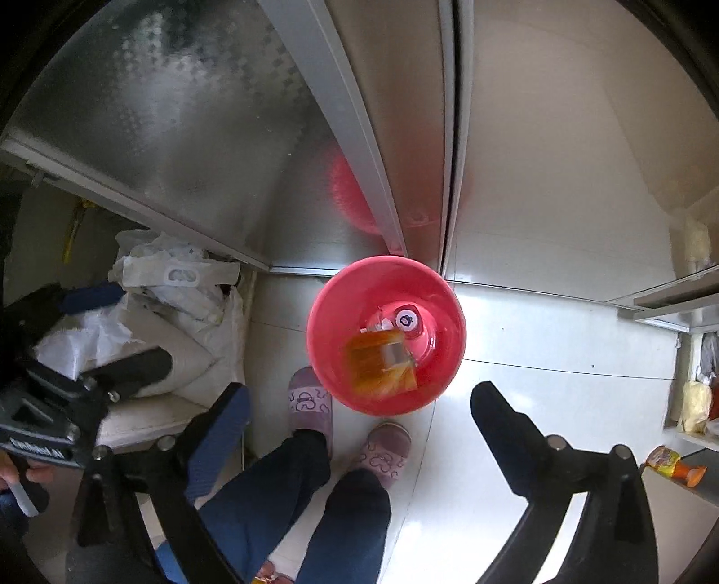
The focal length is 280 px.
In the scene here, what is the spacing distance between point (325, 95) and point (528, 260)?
1.061 ft

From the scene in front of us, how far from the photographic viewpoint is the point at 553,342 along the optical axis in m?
0.479

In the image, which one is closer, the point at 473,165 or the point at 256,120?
the point at 256,120

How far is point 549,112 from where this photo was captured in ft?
0.286

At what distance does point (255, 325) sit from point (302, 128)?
546mm

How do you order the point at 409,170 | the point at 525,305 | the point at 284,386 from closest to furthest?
the point at 409,170 < the point at 525,305 < the point at 284,386

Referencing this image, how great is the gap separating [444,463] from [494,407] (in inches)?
20.49

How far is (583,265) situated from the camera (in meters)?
0.279

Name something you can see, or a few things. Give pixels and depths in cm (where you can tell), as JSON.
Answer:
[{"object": "white cap", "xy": [406, 319], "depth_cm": 44.5}, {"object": "orange bottle", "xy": [380, 362]}, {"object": "orange packet", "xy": [674, 465]}]

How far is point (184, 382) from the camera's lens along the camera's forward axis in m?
0.448

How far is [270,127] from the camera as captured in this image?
0.139m

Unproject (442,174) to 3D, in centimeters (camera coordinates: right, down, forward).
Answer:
(5.8, -9.5, 17.6)

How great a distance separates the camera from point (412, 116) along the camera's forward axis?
0.399ft

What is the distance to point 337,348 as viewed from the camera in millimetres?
437

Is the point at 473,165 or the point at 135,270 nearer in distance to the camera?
the point at 473,165

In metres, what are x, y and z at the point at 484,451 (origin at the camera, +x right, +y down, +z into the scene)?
(0.260, 0.308, 0.482)

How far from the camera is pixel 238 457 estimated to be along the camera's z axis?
1.720ft

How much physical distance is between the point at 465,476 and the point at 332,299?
1.553 ft
